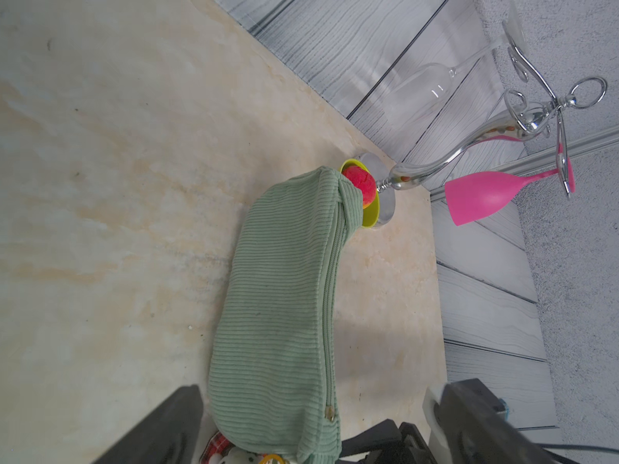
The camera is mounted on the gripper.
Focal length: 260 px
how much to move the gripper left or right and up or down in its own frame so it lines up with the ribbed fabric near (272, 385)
3.6 centimetres to the left / 11.8 centimetres down
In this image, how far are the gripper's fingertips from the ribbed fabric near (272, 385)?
around 15.2 centimetres
